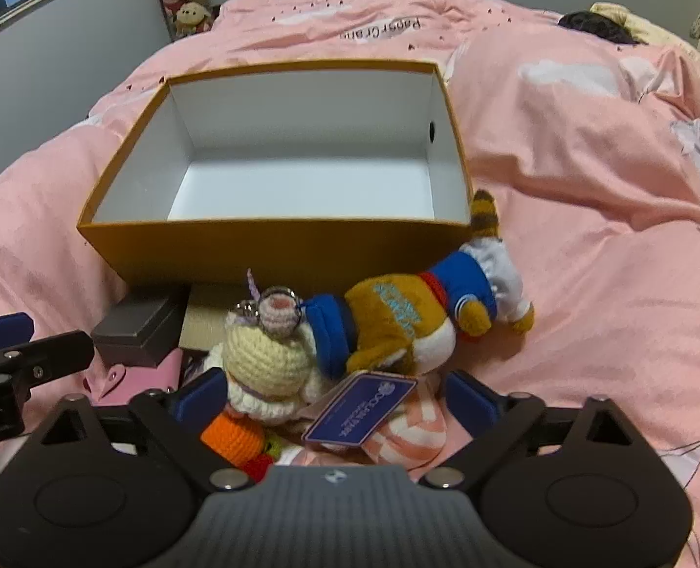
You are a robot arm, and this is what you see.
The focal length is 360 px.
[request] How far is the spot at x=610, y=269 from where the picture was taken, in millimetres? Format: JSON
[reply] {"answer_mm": 199}
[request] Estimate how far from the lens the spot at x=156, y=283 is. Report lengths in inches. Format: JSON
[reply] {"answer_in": 11.8}
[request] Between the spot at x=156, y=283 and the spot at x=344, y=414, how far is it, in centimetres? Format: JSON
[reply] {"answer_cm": 22.2}
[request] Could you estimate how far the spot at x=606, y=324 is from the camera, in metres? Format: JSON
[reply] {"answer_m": 0.179}
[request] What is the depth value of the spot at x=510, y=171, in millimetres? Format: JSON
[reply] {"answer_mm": 285}
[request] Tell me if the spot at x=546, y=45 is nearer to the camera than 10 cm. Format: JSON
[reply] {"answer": false}
